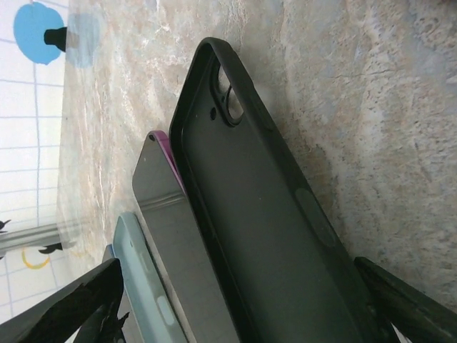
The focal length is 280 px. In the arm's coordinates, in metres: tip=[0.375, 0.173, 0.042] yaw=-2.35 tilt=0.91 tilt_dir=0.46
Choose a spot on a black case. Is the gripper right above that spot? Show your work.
Black case: at (293, 286)
Where the gripper would land: (283, 253)
Gap right in the picture ~ 0.005 m
Gap up in the picture ~ -0.012 m
Picture right, in the arm's axes = (cos(yaw), sin(yaw)) = (cos(-2.35), sin(-2.35)) = (-0.703, -0.711)
Picture up, in the arm's axes = (-sin(yaw), cos(yaw)) = (0.711, -0.703)
Move = gap right * picture right + gap up * picture up = 0.005 * (-0.703, -0.711) + (-0.012) * (0.711, -0.703) = (-0.012, 0.005) m
New position = tip + move = (0.375, 0.173) + (-0.012, 0.005) = (0.363, 0.178) m
Length of the move = sqrt((-0.012)**2 + 0.005**2) = 0.013 m
Lined up (within 0.02 m)? 0.013 < 0.02, so yes
